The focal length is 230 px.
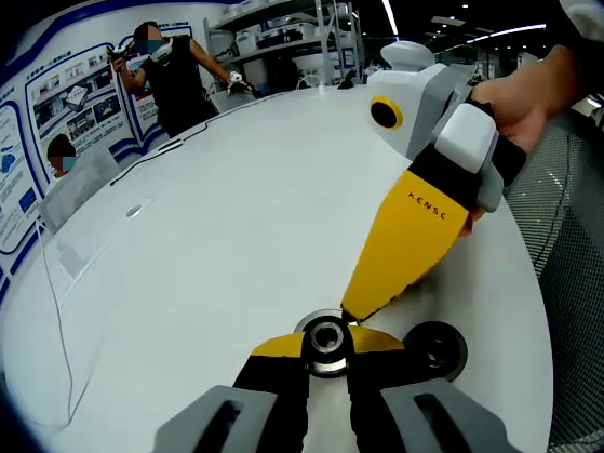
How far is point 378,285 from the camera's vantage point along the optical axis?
79mm

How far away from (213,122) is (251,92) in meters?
0.641

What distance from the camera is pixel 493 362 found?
89mm

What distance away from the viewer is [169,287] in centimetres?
20.1

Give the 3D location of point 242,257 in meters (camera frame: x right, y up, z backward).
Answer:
(-0.058, -0.030, -0.216)

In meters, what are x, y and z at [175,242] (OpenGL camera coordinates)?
(-0.161, -0.020, -0.258)

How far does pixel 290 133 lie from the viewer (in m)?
0.519

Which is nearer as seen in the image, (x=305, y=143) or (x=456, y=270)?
(x=456, y=270)

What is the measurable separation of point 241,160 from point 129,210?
270mm

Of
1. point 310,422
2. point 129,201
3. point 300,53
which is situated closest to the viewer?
point 310,422

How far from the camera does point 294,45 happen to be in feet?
5.960

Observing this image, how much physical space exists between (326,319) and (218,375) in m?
0.088

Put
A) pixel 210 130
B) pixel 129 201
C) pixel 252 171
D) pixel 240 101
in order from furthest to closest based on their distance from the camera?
pixel 240 101
pixel 210 130
pixel 129 201
pixel 252 171

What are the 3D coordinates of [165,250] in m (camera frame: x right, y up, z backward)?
(-0.172, -0.029, -0.250)

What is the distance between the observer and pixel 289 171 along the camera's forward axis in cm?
34.6

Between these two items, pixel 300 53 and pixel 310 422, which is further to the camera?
pixel 300 53

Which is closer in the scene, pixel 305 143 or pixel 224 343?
pixel 224 343

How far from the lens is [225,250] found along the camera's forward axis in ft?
0.750

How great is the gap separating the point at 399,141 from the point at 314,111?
619 mm

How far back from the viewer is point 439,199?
0.226 feet

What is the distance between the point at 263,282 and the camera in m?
0.187

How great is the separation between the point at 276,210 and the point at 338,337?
177mm

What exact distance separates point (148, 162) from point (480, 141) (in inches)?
35.95
